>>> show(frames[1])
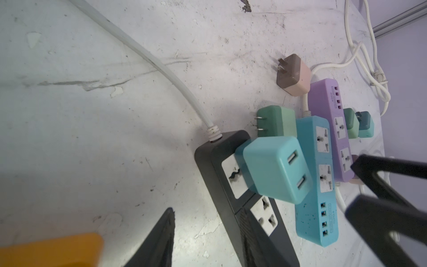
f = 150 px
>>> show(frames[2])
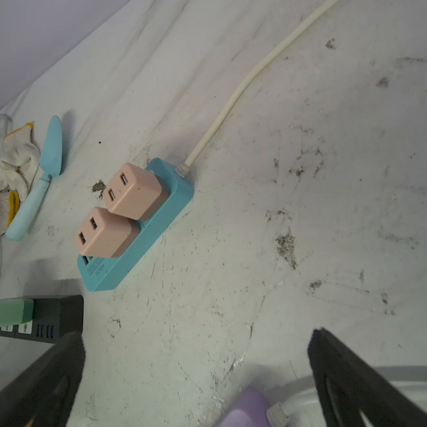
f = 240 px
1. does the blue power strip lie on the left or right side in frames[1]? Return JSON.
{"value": "right"}
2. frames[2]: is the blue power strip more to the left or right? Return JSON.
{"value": "left"}
